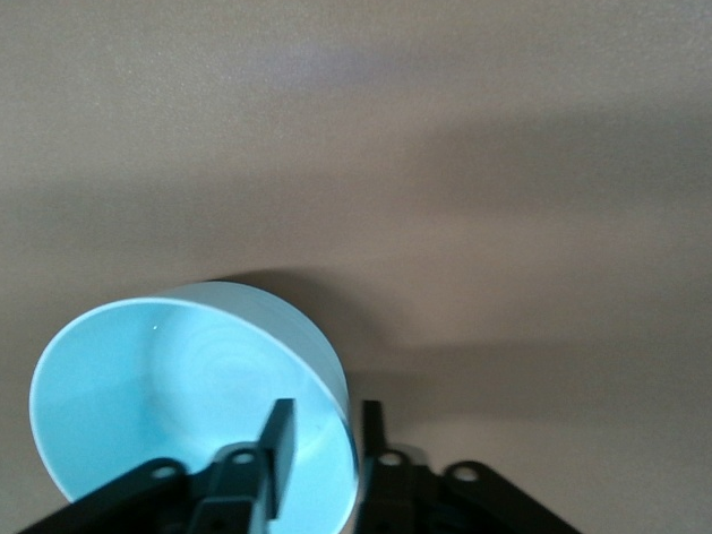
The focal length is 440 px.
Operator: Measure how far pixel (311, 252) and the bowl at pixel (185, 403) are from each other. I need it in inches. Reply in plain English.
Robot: About 3.8in, straight-line.
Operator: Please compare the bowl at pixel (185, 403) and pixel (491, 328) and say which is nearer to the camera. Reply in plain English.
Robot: The nearer one is pixel (491, 328).
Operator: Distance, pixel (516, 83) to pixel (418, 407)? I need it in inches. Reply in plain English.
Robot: approx 5.1in
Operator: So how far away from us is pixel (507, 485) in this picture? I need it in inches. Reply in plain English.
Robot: Maybe 4.1in.
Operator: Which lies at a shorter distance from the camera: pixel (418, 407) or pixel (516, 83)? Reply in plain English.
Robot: Pixel (516, 83) sits closer.
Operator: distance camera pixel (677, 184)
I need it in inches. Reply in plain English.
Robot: 5.6in or so.
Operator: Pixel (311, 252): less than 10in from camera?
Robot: yes
